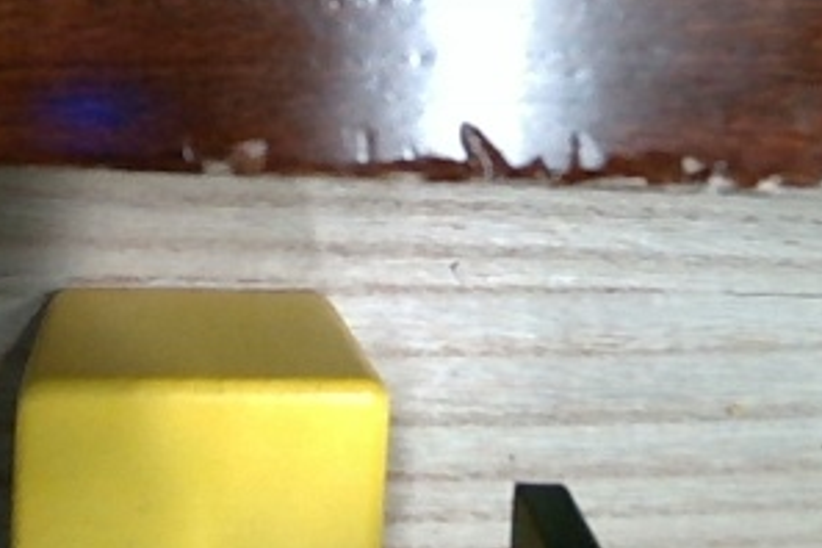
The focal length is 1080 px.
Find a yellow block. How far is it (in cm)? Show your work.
Location: (200, 455)
Edges: (15, 508), (380, 517)
Apparent size = √((380 - 15)² + (517 - 508)²) = 365 px
Real size ≈ 4.9 cm
Depth = focal length · real size / apparent size = 1080 · 4.9 / 365 = 14.5 cm
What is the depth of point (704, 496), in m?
0.202
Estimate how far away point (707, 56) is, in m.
0.103
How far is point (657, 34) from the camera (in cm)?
10.3
